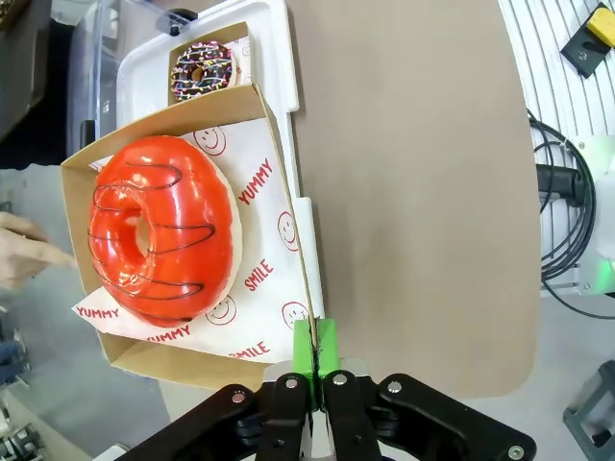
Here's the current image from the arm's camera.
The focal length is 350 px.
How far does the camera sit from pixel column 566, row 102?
approximately 39.2cm
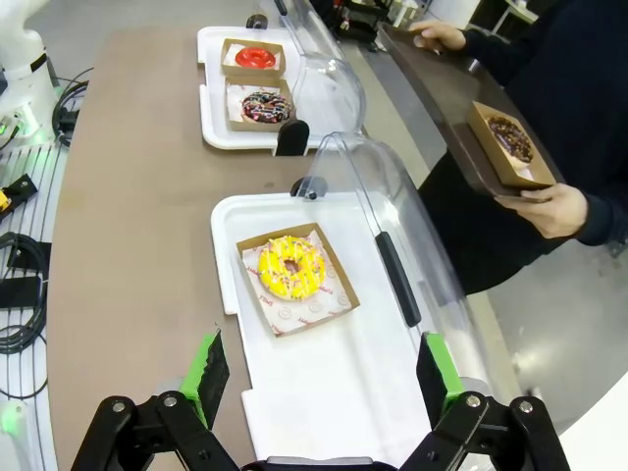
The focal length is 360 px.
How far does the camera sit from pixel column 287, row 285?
approximately 46.3cm
